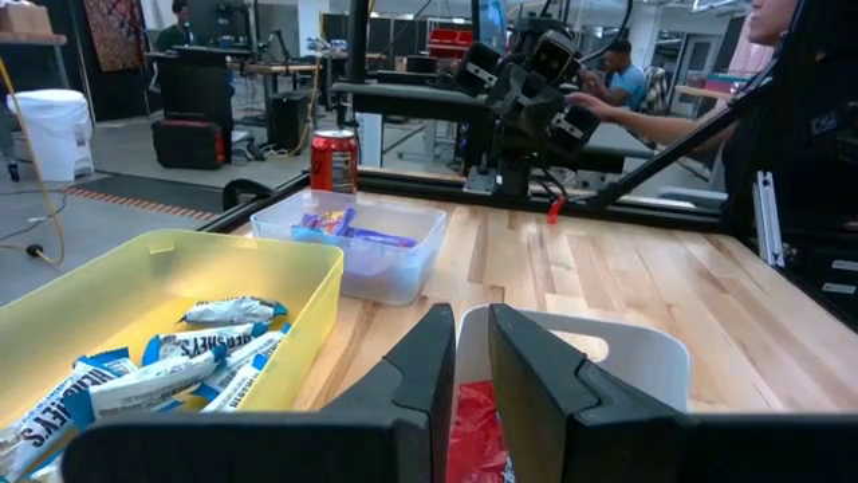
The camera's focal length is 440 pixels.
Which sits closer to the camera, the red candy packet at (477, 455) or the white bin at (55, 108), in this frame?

the red candy packet

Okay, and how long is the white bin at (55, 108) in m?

0.66 m

